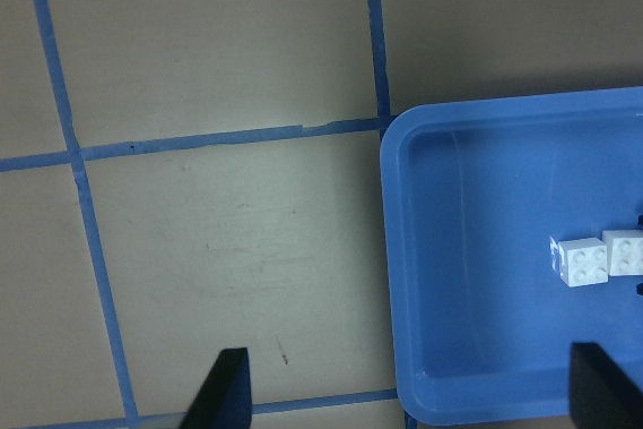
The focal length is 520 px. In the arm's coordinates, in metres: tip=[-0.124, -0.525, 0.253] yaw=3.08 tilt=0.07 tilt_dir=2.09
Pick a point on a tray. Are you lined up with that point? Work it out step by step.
Tray: at (488, 178)
Where the gripper would land: (369, 184)
Error right in the image: about 0.095 m
Error up in the image: about 0.003 m
Image right, in the arm's axes = (cos(yaw), sin(yaw)) = (cos(3.08), sin(3.08)) = (-0.998, 0.062)
Image up, in the arm's axes = (-sin(yaw), cos(yaw)) = (-0.062, -0.998)
Move = error right * image right + error up * image up = 0.095 * (-0.998, 0.062) + 0.003 * (-0.062, -0.998) = (-0.095, 0.003) m
Goal = tip + move = (-0.124, -0.525) + (-0.095, 0.003) = (-0.219, -0.522) m
Length of the move = sqrt((-0.095)^2 + 0.003^2) = 0.095 m
Lined up (within 0.02 m)? 0.095 >= 0.02, so no
